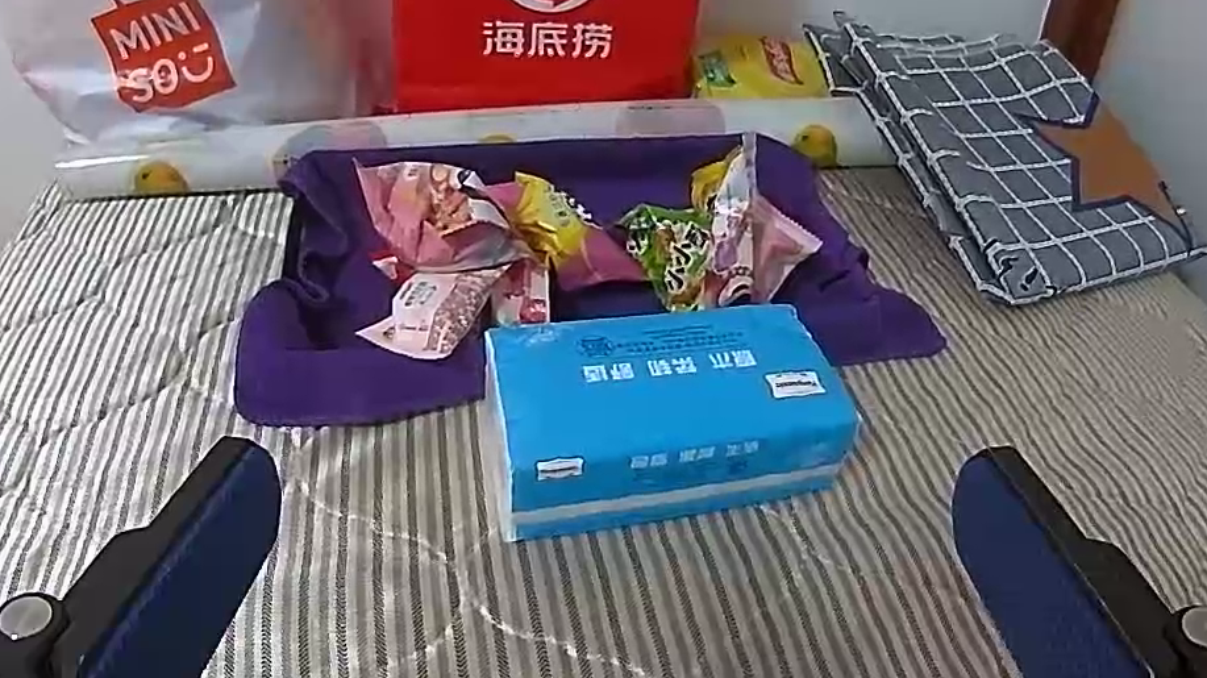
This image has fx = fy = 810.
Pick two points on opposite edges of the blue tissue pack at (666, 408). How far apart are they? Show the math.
Real size ≈ 9.3 cm
Edge pixels: (654, 315), (681, 515)
Apparent size = √((681 - 654)² + (515 - 315)²) = 202 px
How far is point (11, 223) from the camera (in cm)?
68.2
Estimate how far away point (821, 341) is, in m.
0.436
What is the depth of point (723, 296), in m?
0.428
